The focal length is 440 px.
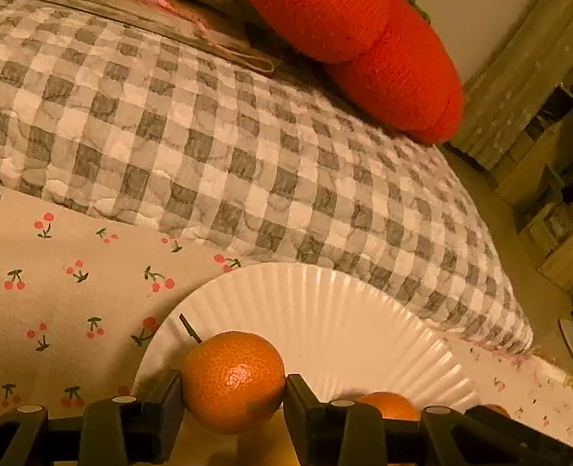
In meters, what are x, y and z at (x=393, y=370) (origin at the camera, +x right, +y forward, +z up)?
(0.064, 0.240, -0.078)

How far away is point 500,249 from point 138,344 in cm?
171.2

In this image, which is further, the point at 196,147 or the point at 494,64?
the point at 494,64

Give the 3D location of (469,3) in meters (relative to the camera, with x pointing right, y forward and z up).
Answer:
(0.931, 1.805, 1.144)

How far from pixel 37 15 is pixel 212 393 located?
0.29m

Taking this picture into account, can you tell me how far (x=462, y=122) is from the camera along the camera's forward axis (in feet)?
6.64

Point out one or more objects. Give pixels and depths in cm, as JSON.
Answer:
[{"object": "grey checked quilt", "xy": [159, 128], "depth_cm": 23.8}, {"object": "dimpled orange tangerine", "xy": [233, 373], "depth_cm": 12.7}, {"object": "white fluted paper plate", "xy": [340, 321], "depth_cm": 23.8}]

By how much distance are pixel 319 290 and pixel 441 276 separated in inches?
5.33

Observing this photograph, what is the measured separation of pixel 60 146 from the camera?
0.21 meters

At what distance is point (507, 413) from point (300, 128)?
28.9cm

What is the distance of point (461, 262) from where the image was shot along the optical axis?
1.092 feet

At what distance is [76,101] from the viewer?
0.710 ft

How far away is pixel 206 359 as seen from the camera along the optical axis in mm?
130

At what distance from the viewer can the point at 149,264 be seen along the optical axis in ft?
0.75

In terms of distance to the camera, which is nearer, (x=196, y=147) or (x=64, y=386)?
(x=64, y=386)

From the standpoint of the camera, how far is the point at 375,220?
29.9cm

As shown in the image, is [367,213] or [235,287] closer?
[235,287]

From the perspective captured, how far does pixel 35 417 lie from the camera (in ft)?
0.26
